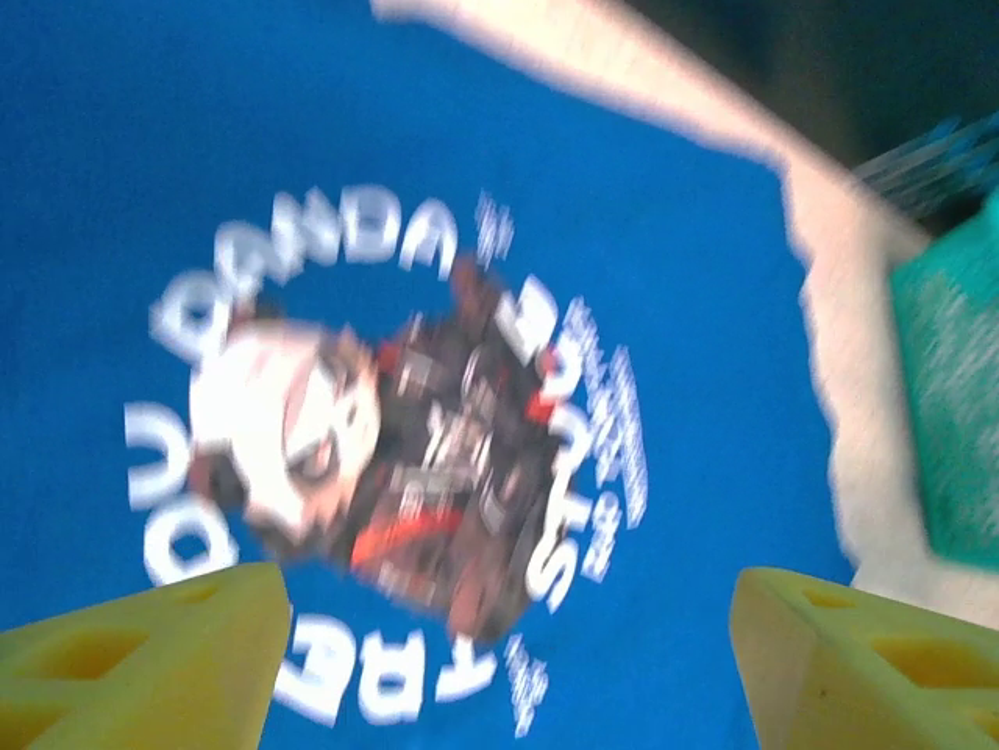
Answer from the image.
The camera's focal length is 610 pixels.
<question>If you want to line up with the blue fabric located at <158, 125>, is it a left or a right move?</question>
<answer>Left</answer>
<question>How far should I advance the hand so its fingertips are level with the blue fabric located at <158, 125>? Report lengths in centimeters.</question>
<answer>18.7 centimeters</answer>
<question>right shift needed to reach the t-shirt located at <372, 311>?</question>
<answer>Nope</answer>
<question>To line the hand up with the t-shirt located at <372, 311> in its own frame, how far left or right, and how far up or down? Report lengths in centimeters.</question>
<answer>Left 6.2 centimeters and down 2.7 centimeters</answer>
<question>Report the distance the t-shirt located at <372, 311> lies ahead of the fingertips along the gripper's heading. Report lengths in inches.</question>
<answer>7.4 inches</answer>
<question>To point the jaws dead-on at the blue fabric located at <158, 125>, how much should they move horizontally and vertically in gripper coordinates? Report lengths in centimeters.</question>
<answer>Left 14.0 centimeters and up 5.2 centimeters</answer>
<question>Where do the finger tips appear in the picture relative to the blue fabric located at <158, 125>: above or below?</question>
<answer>Below</answer>
